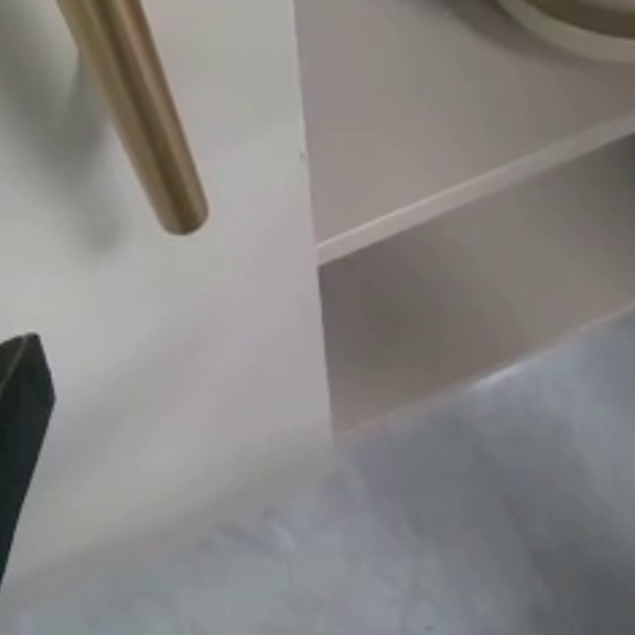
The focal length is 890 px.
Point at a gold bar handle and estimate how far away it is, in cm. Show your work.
Position in the image: (114, 66)
Edge pixels: (86, 75), (155, 44)
Size in the image = sqrt((155 - 86)**2 + (75 - 44)**2) = 76 px
Real size ~ 1.2 cm
Depth = focal length * real size / size in the image = 890 * 1.2 / 76 = 14.1 cm
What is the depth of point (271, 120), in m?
0.215
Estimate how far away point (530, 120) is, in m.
0.340
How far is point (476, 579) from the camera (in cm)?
67.0
